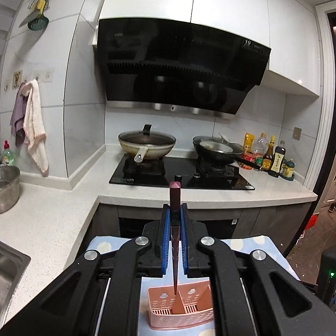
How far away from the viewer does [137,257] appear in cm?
6.7

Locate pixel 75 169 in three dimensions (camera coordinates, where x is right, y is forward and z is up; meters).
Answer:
(-0.429, 0.687, -0.007)

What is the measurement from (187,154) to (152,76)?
1.973 ft

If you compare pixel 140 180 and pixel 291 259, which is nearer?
pixel 140 180

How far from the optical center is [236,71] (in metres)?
0.71

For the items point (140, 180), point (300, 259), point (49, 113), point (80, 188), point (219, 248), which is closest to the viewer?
point (219, 248)

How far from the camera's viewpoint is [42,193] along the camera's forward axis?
0.56 metres

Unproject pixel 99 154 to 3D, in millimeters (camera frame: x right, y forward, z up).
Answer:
(-440, 1005, 85)

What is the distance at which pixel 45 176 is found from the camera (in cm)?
60.3

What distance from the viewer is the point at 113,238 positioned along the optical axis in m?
0.49

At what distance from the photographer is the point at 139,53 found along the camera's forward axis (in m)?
0.66

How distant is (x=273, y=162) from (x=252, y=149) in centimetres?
23.1

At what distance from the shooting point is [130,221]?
0.72 metres

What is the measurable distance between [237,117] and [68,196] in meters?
1.20

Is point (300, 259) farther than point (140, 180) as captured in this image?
Yes

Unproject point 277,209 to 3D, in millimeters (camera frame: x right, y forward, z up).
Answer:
(614, 779, -239)

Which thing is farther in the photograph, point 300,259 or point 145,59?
point 300,259

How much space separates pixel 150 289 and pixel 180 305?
78 mm

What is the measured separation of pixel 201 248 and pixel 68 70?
695 millimetres

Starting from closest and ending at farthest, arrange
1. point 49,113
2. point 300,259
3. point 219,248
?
point 219,248, point 49,113, point 300,259

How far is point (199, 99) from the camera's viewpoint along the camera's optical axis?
3.234 ft

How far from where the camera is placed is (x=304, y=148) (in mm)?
923

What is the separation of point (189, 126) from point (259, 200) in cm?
69.4
